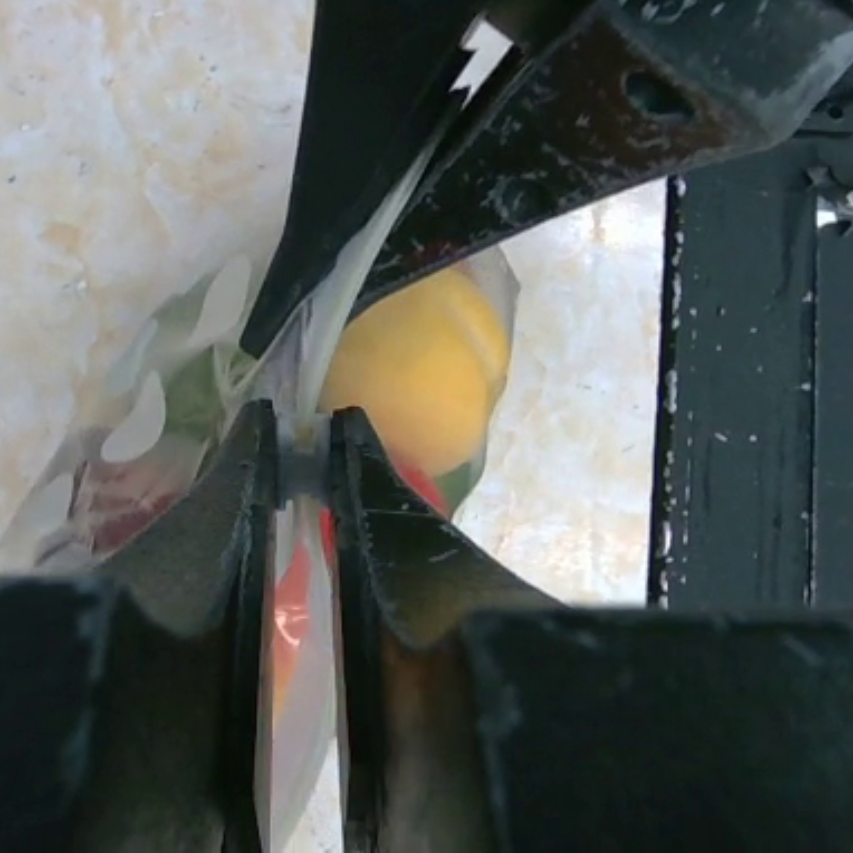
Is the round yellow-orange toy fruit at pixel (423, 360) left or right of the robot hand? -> right
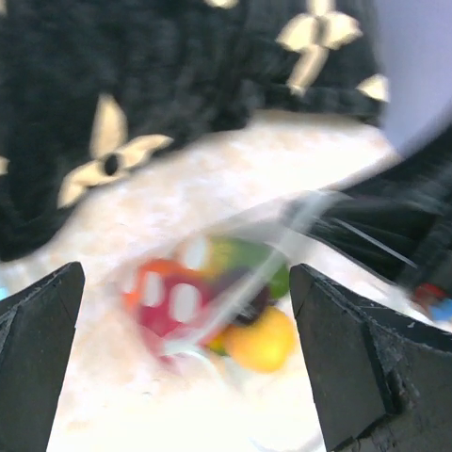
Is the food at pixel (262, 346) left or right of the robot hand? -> right
